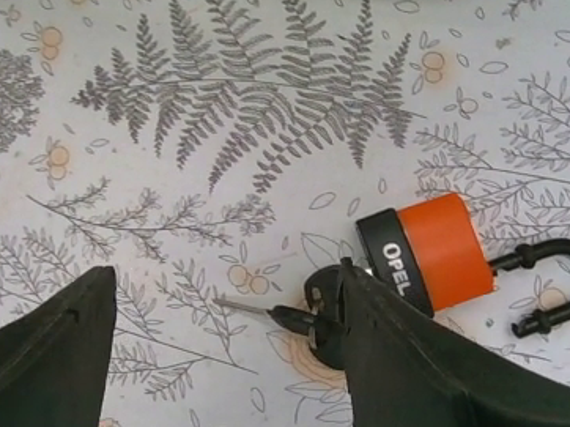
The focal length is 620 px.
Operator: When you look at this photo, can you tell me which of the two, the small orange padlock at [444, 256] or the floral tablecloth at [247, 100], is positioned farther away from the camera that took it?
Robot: It's the floral tablecloth.
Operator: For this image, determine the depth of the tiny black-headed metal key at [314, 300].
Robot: 25.5 centimetres.
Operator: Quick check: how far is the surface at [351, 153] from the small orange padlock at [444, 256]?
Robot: 6.0 centimetres
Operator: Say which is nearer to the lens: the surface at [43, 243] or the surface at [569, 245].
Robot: The surface at [569, 245] sits closer.
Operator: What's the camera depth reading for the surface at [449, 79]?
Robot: Around 26.7 centimetres.
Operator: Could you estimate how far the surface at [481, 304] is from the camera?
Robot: It's about 26.0 centimetres away.
